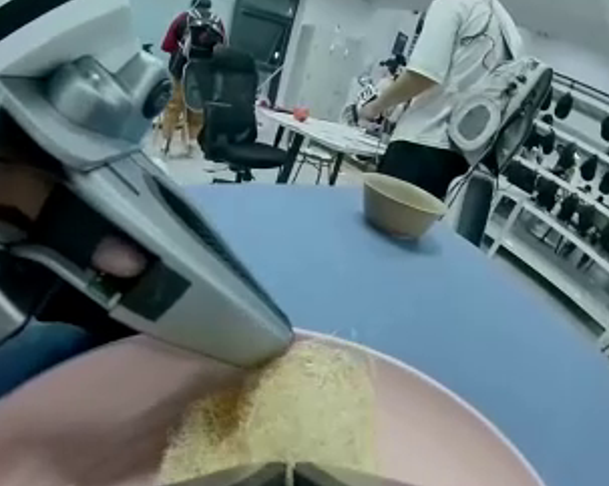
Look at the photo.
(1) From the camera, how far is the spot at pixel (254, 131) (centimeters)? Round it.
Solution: Maybe 216 cm.
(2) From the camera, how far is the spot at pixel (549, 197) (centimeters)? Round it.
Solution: Maybe 253 cm.
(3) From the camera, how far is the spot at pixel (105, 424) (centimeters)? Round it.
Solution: Maybe 9 cm.
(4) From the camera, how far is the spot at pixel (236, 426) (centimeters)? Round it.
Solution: Maybe 11 cm.
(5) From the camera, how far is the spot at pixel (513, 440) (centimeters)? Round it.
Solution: Maybe 14 cm.
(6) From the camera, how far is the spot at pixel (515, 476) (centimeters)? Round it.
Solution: Maybe 9 cm.
